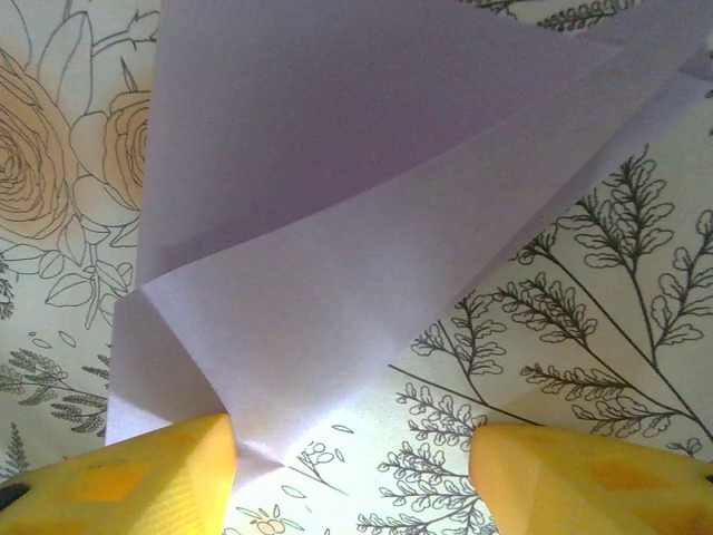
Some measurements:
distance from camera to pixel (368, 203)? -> Its depth is about 0.073 meters.
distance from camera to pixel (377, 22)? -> Its depth is about 0.065 meters.
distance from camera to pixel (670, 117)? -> Its depth is about 0.060 meters.
